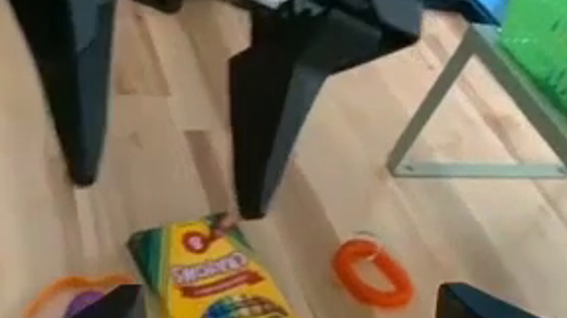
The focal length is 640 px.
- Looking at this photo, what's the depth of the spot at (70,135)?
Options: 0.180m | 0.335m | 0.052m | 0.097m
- 0.180m
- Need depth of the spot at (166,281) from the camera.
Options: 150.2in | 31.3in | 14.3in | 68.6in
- 14.3in
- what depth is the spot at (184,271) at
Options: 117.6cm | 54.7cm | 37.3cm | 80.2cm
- 37.3cm
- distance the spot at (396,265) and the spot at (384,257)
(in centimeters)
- 1.0cm
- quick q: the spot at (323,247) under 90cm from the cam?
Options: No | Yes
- Yes
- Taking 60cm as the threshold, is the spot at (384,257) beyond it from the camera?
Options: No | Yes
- No
